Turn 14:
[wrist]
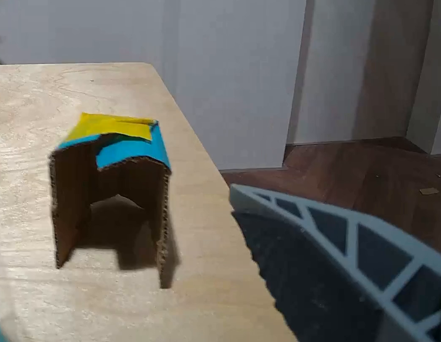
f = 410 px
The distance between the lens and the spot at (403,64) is 2.1 meters.
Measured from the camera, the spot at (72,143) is 0.2 meters away.
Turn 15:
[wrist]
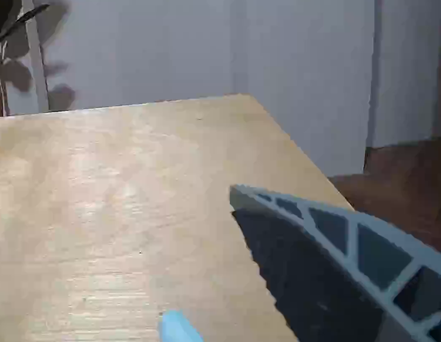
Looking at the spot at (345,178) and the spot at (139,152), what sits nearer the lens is the spot at (139,152).
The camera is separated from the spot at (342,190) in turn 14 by 1.8 meters.
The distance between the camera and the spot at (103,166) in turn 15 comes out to 0.4 meters.
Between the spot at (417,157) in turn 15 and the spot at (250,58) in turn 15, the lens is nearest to the spot at (250,58) in turn 15.
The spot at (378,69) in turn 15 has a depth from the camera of 1.9 meters.
